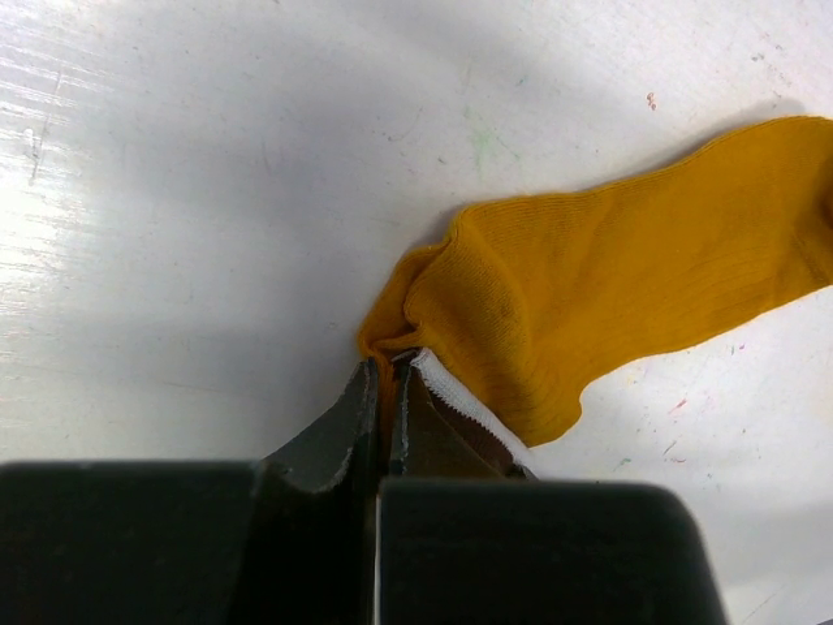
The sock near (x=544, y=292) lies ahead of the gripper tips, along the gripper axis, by 4 centimeters.
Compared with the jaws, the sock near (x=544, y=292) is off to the right.
